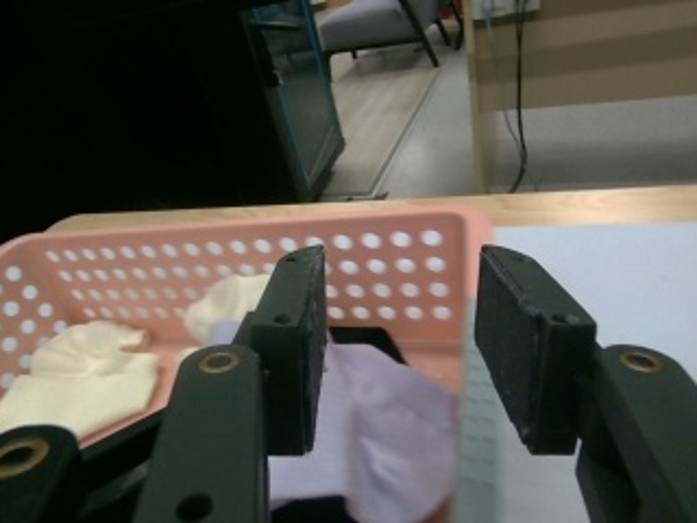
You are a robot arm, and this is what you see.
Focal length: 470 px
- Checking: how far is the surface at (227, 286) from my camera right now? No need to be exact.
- 258 millimetres
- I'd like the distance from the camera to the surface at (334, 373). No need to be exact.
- 209 millimetres
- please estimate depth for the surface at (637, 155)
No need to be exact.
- 1700 millimetres
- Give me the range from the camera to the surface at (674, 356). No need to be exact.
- 219 millimetres
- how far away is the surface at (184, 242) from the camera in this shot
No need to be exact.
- 265 millimetres
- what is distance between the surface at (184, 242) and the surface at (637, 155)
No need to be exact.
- 1881 millimetres
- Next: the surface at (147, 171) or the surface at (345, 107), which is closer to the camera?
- the surface at (147, 171)
